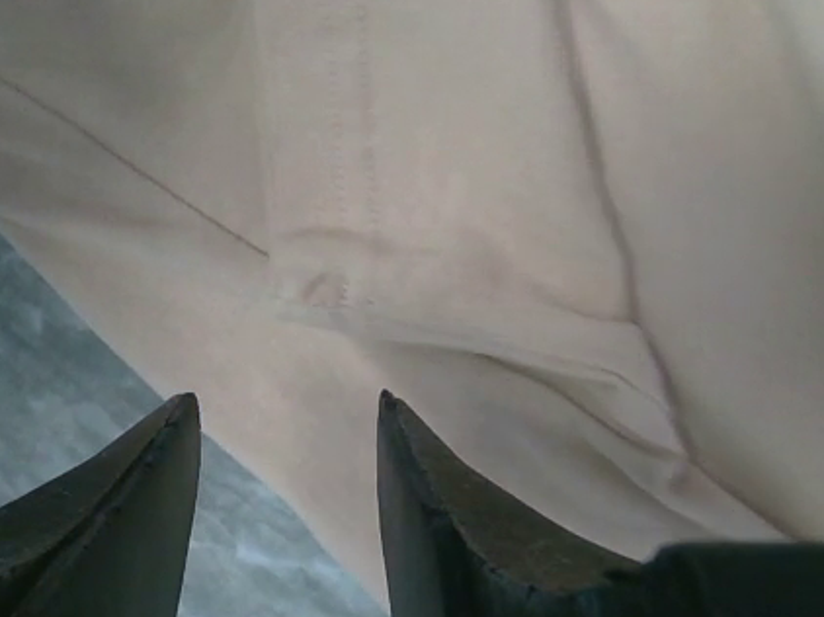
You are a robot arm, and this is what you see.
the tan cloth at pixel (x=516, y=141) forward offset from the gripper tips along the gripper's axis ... 2.1 in
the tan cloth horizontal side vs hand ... Right
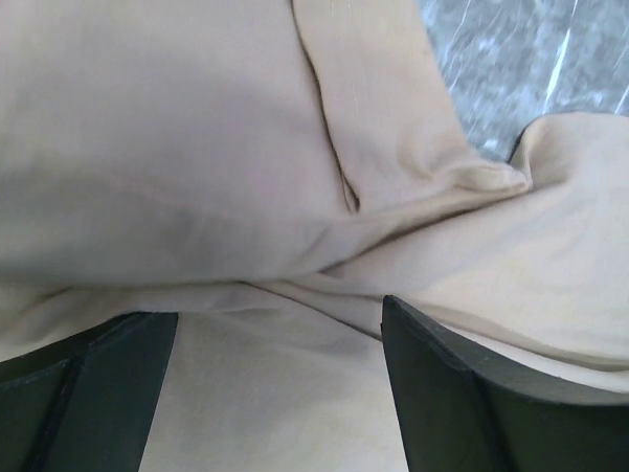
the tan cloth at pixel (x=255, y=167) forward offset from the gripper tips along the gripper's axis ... 1.7 in
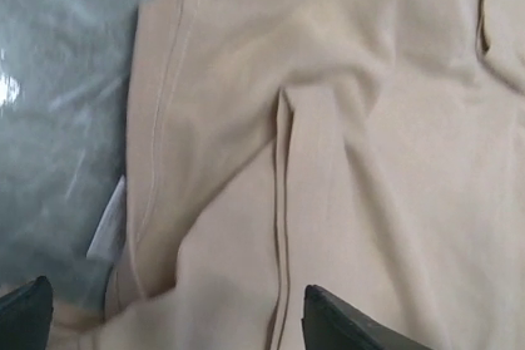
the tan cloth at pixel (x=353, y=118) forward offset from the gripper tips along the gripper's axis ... 4.5 in
